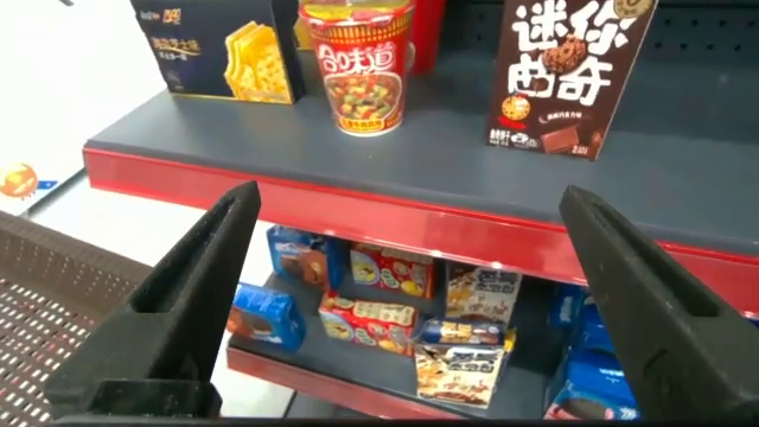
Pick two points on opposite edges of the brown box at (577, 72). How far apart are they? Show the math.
True size ≈ 8.7 cm
Endpoints: (497, 61), (625, 80)
Apparent size = √((625 − 497)² + (80 − 61)²) = 129 px
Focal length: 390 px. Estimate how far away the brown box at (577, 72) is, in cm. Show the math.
Distance = focal length × true size / apparent size = 390 × 8.7 / 129 = 26.3 cm
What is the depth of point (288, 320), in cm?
58.6
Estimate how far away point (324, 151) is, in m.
0.342
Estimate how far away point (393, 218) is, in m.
0.306
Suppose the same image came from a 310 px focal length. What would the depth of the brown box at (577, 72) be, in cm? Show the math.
Distance = focal length × true size / apparent size = 310 × 8.7 / 129 = 20.9 cm
